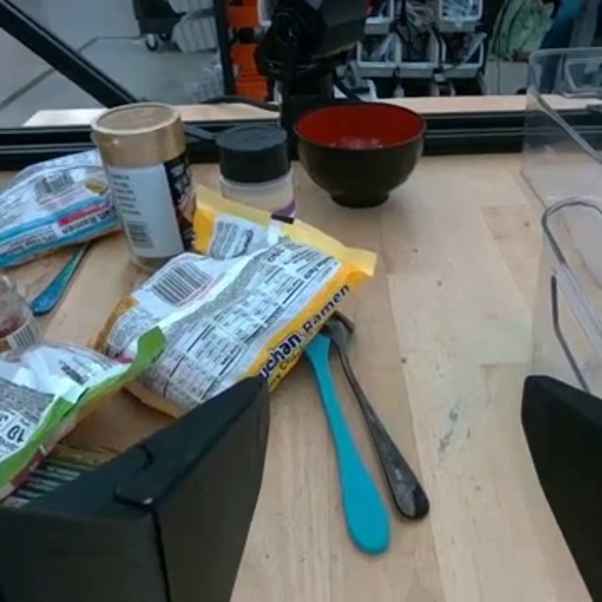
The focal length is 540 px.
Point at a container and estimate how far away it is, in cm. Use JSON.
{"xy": [136, 132], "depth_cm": 34.5}
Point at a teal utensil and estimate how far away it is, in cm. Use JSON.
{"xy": [363, 504], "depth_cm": 25.2}
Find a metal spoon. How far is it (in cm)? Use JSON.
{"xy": [408, 494], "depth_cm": 25.8}
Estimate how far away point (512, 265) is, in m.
0.414
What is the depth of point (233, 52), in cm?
246.0
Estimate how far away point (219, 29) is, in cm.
238.1
